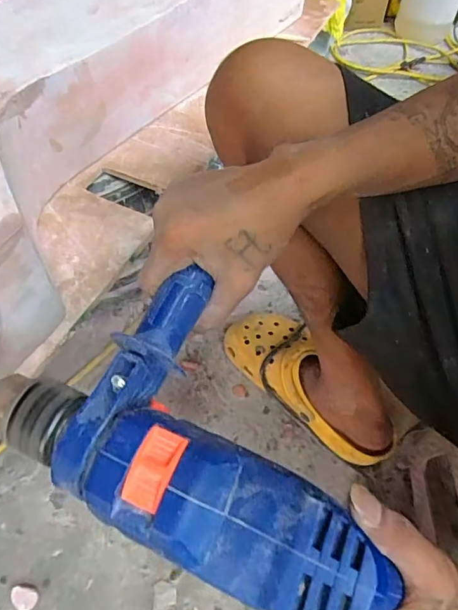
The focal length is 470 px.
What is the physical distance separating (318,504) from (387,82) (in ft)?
3.78

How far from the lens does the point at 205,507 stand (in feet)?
0.80

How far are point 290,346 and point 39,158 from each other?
0.40m

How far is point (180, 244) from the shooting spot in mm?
290

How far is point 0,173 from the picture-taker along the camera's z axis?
36.2 cm

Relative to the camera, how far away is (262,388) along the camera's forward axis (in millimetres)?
701

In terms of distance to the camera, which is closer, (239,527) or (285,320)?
(239,527)

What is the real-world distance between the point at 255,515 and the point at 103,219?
355 millimetres

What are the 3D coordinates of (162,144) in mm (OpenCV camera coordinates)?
(-84, -206, 575)

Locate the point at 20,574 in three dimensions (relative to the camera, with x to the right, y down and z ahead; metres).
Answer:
(-0.234, 0.294, 0.604)

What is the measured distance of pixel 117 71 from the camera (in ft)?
1.59

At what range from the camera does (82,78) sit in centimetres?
45.9

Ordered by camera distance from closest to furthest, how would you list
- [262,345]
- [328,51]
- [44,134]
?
[44,134]
[262,345]
[328,51]

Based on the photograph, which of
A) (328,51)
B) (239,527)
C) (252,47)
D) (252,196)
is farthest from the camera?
(328,51)

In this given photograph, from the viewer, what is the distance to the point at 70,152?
51.4 cm

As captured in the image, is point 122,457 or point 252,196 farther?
point 252,196

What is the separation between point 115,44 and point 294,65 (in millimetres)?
220

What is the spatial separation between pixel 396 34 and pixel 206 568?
4.586 ft

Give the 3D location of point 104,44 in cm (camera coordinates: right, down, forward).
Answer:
(-13.0, -27.5, 46.1)

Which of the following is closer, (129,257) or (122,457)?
(122,457)

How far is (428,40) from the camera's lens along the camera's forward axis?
3.890 ft

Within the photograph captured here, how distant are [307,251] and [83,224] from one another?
0.24 meters

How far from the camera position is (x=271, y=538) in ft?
0.79
